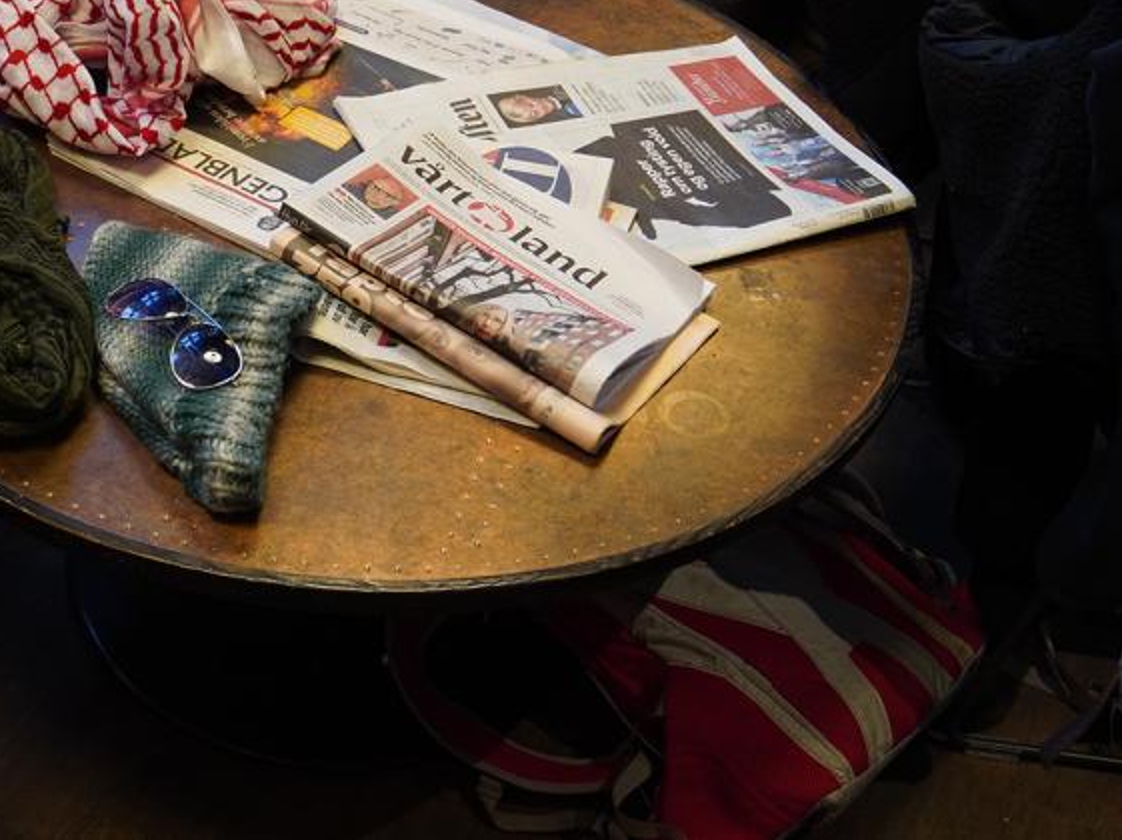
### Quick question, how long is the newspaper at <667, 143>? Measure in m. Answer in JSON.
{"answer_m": 0.44}

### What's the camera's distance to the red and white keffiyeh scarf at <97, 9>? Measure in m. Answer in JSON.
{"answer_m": 1.88}

